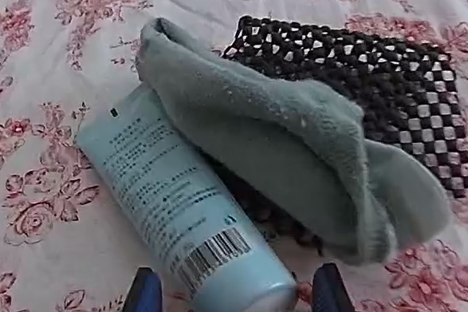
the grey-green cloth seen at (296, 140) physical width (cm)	3.5
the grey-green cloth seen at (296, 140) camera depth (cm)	13.2
